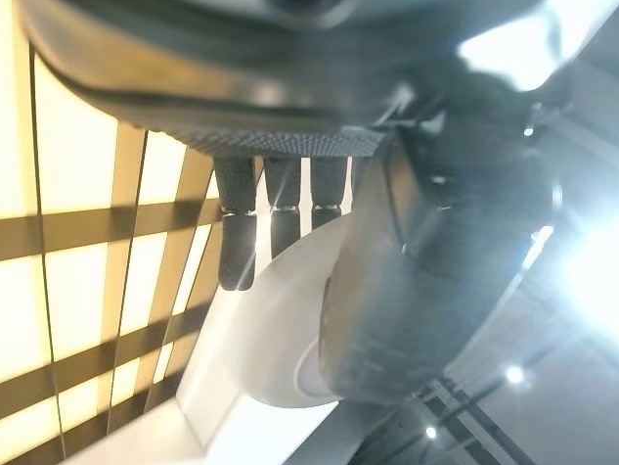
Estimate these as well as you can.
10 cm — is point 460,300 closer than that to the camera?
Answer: Yep
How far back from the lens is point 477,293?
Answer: 6.1 cm
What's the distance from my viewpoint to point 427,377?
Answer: 8.5 cm
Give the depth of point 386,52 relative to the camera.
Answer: 5.0 cm
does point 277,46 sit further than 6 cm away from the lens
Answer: Nope
